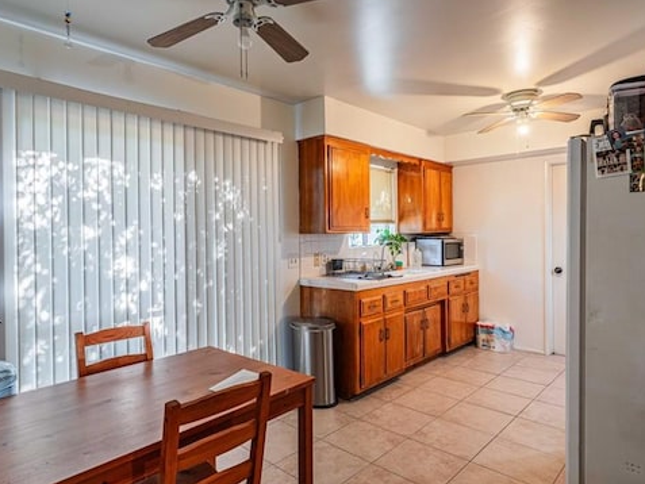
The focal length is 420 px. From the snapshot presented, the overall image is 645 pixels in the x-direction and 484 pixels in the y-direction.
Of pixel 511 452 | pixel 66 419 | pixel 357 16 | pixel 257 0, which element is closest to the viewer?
pixel 66 419

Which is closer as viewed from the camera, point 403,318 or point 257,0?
point 257,0

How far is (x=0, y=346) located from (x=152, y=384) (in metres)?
0.98

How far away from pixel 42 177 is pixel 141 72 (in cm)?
94

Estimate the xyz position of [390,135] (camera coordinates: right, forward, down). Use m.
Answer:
(0.69, 4.36, -1.09)

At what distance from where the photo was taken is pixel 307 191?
373 centimetres

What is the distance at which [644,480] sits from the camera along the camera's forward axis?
1885mm

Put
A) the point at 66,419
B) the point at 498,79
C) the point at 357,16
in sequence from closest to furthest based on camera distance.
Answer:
the point at 66,419
the point at 357,16
the point at 498,79

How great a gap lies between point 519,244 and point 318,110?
9.39 feet

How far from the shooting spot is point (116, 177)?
2.52 m

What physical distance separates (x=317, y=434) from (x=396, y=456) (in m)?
0.57

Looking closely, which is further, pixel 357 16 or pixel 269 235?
pixel 269 235

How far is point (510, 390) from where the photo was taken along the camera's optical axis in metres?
3.70

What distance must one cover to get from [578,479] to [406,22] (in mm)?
2460

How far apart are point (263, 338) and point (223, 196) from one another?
3.90ft

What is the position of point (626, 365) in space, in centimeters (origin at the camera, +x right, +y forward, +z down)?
(133, 192, 54)

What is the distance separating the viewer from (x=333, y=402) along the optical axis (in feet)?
11.1

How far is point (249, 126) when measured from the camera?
10.8ft

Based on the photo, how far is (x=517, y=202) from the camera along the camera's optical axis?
4903mm

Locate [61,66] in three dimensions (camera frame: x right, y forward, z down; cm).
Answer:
(-148, 232, -99)

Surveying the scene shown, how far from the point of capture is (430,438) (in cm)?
283

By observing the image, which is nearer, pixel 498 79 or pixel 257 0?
pixel 257 0

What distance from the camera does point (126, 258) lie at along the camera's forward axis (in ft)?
8.41
